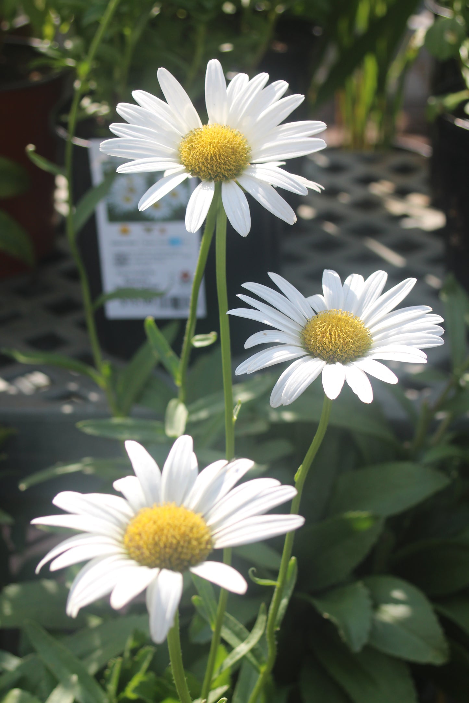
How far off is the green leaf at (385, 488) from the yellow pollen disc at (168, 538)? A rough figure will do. 23 cm
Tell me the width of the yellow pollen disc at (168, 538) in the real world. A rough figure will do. 3 cm
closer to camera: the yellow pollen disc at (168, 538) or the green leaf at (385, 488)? the yellow pollen disc
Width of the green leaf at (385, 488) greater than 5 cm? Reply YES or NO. NO
